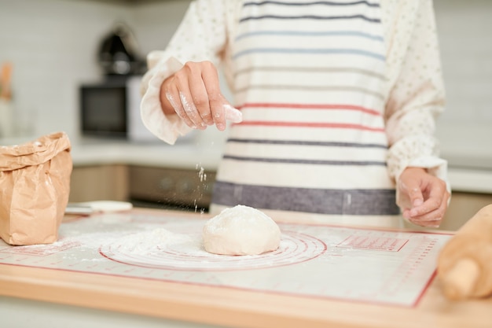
[INFO] point column 302, row 171 to the dough ball seen at column 240, row 232 dist (meters): 0.49
[INFO] range delta point column 385, row 156 minus the dough ball seen at column 240, row 232 (meters): 0.51
[INFO] depth reading for point column 302, row 171 (meters): 2.01
